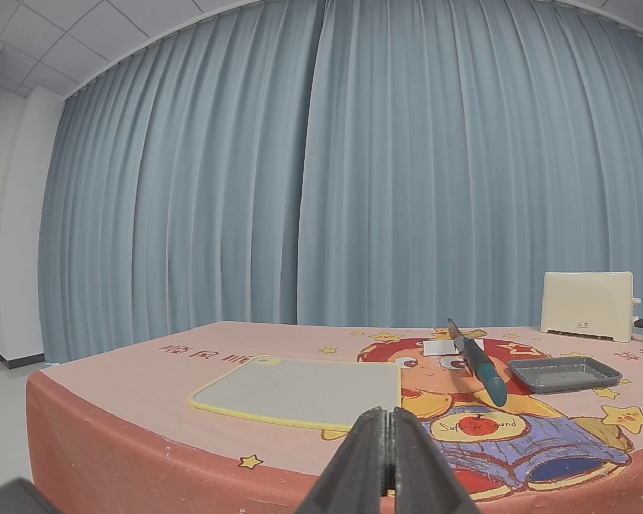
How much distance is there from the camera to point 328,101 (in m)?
1.285

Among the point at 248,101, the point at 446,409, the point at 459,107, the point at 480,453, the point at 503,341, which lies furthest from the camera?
the point at 248,101

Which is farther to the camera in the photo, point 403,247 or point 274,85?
point 274,85

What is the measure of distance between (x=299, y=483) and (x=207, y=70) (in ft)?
7.021

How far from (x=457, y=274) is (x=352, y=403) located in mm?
967

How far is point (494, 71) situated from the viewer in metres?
1.030

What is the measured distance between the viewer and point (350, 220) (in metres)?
1.204

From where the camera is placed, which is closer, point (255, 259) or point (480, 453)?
point (480, 453)

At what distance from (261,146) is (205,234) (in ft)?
1.803

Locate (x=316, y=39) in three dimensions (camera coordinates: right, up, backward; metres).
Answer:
(-0.094, 1.312, -1.375)

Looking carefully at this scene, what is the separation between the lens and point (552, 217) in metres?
0.927

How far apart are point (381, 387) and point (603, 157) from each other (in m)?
1.603

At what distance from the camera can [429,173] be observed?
111.6 centimetres

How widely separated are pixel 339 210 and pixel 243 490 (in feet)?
3.734

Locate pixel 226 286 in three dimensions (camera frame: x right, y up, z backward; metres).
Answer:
(-0.492, -0.148, -1.373)

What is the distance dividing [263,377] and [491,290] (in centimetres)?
106.0

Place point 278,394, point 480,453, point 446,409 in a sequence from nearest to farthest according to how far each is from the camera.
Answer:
1. point 480,453
2. point 446,409
3. point 278,394

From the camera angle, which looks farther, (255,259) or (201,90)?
(201,90)

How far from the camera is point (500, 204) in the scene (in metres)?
1.016

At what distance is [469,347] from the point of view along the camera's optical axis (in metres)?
0.299

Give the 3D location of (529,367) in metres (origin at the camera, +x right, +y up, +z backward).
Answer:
(0.312, -0.169, -0.306)

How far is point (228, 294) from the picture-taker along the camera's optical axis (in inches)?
53.83

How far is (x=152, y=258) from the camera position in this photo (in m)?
1.534
